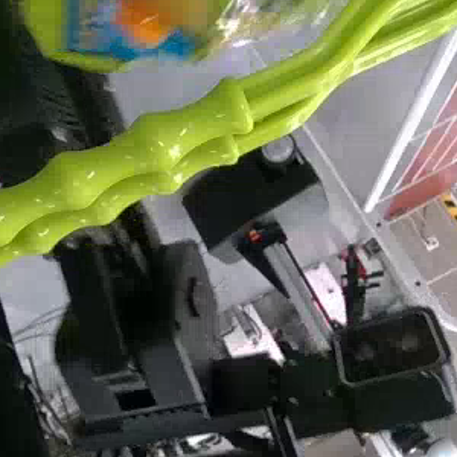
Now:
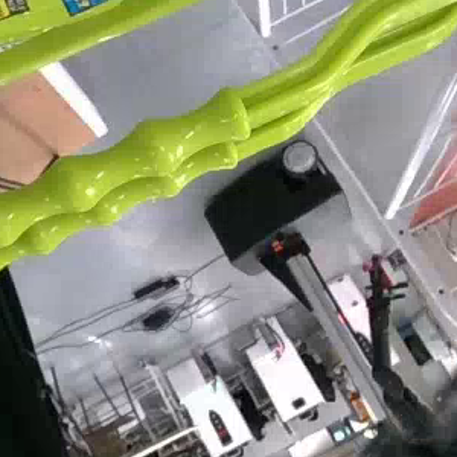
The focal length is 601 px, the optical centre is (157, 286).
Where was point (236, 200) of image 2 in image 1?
[215, 190]
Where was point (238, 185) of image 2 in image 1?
[214, 174]
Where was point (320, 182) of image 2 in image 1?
[298, 172]
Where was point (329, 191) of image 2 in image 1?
[307, 181]
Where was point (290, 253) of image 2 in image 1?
[267, 242]
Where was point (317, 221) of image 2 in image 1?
[295, 211]
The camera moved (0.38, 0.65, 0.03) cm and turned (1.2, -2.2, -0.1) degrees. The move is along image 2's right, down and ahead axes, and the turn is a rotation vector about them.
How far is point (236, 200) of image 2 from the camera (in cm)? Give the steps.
Same point in image 1: (215, 190)
Lens distortion: small
Corrected for the turn = (215, 190) rotated by (-1.2, 2.2, 0.1) degrees = (238, 203)
Shift in y = 203 − 200 = 3 px, too small to triangulate
Depth ≈ 262.9 cm
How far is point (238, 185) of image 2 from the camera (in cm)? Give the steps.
Same point in image 1: (214, 174)
Lens distortion: small
Corrected for the turn = (214, 174) rotated by (-1.2, 2.2, 0.1) degrees = (237, 187)
Shift in y = 187 − 185 = 2 px, too small to triangulate
Depth ≈ 263.8 cm
